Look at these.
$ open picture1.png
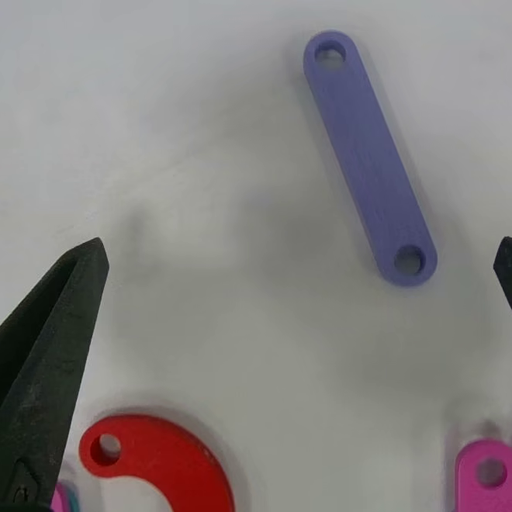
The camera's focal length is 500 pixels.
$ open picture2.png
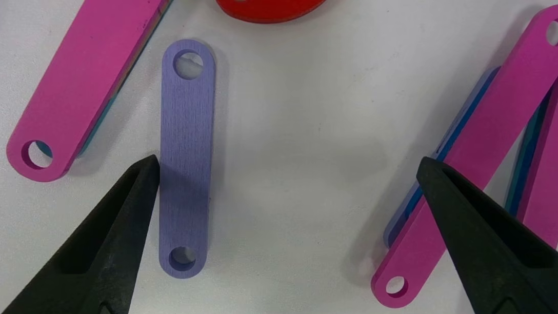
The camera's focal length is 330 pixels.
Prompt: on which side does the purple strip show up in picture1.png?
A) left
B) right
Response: B) right

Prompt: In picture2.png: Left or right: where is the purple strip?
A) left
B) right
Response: A) left

